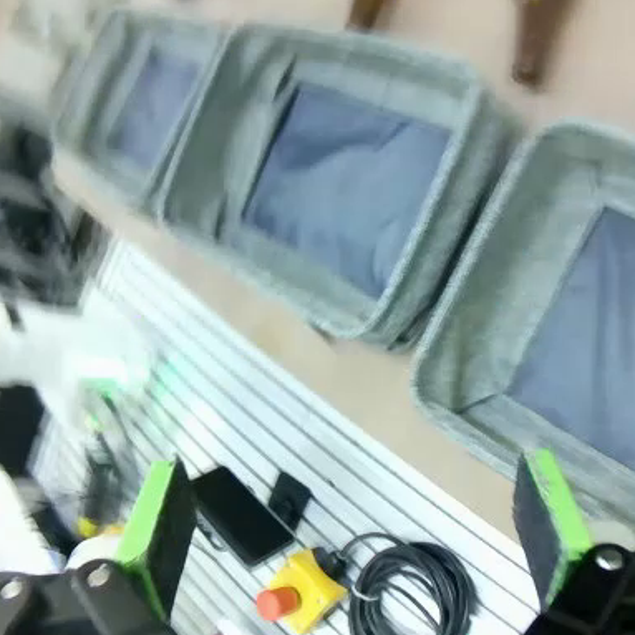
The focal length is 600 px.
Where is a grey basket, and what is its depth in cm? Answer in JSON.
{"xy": [339, 159], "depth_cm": 56.9}
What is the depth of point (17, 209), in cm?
220.0
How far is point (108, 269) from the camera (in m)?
1.03
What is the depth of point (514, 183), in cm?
37.8
